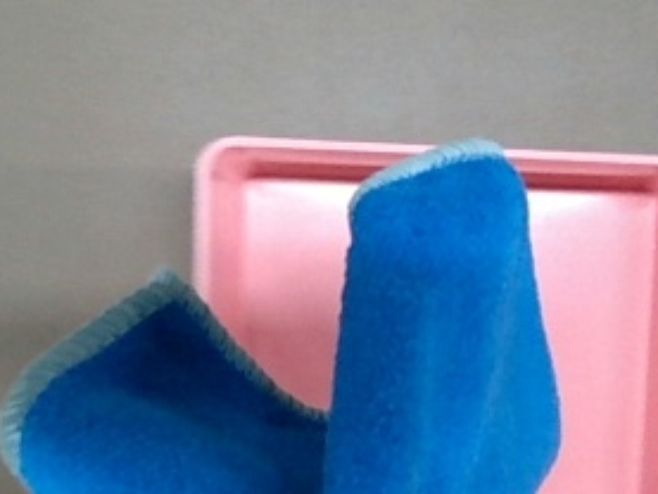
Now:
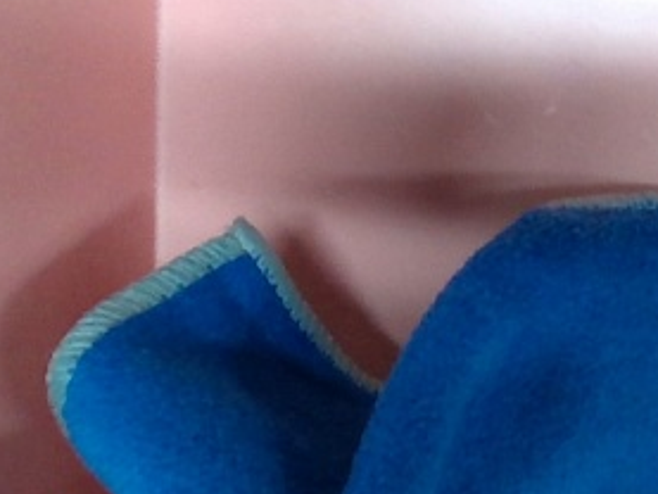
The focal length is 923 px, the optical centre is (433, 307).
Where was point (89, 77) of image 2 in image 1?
[232, 286]
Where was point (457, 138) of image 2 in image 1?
hidden
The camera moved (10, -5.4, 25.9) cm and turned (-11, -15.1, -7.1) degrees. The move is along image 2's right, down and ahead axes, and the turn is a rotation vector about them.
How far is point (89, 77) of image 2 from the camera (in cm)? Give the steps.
Match in image 1: (232, 286)
Lens distortion: small
Corrected for the turn = (232, 286) rotated by (11, 15.1, 7.1) degrees = (492, 98)
Parallax in x = 492 - 89 = 403 px
Pixels from centre = 492 - 433 = 59 px
Depth = (focal length * move right - pixels from centre * move ahead) / parallax = (923 * 10 - 59 * 25.9) / 403 = (9230 - 1528.1) / 403 = 7701.9 / 403 = 19.1 cm
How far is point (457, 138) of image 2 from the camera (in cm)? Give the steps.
Match in image 1: hidden, so can't triangulate
Depth: about 20.9 cm
